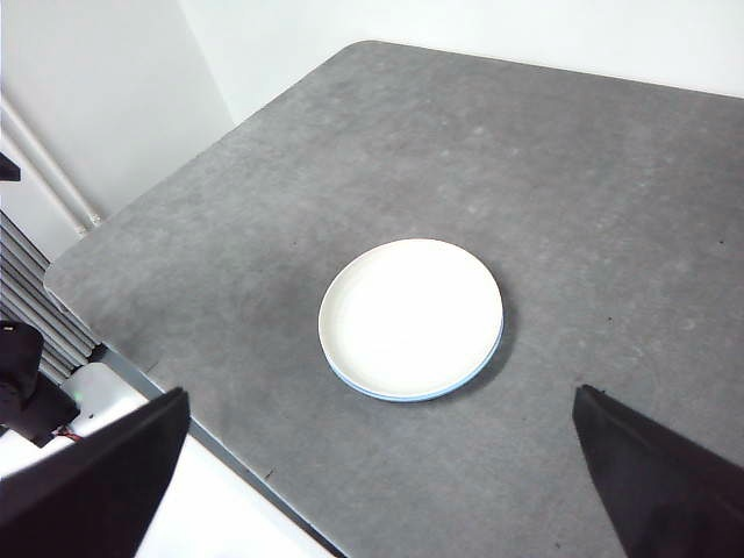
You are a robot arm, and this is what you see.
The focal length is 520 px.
the white plate located at x=412, y=314 width (real) (centimeters): 20.4
the white plate located at x=412, y=314 distance from viewpoint (centimeters): 59.0
